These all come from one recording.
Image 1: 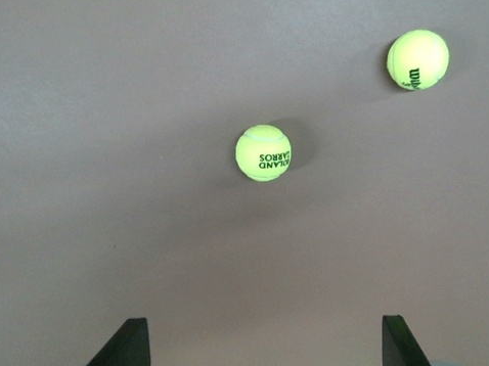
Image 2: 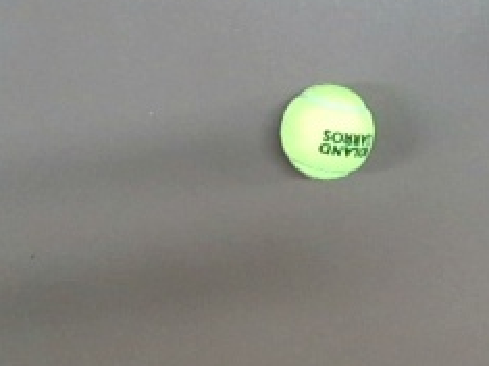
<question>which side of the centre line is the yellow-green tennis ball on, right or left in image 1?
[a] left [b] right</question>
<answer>b</answer>
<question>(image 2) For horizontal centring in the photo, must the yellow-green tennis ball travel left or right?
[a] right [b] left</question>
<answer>b</answer>
